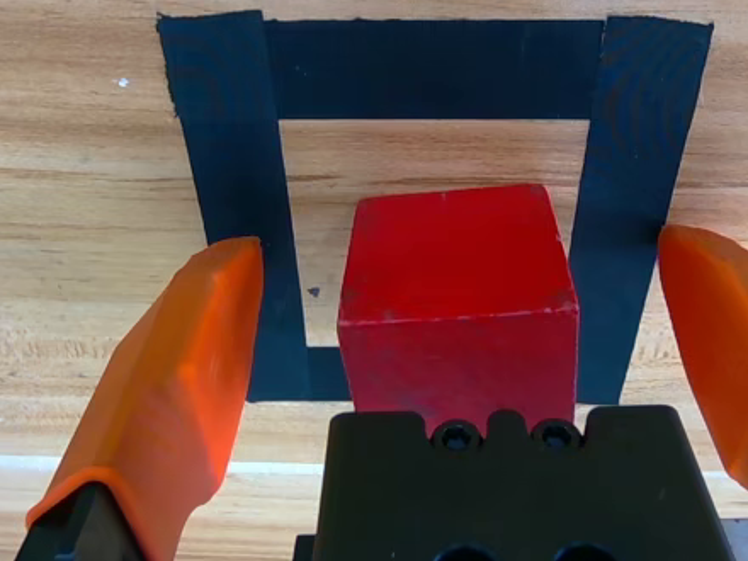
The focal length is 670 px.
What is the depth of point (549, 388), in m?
0.12
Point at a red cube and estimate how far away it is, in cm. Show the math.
Pixel: (458, 311)
Edge pixels: (339, 320), (576, 302)
Span in the image = sqrt((576 - 339)^2 + (320 - 302)^2) = 238 px
True span: about 4.1 cm
Distance = focal length * true span / span in the image = 670 * 4.1 / 238 = 11.5 cm
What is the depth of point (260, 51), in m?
0.13
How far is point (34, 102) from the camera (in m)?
0.13
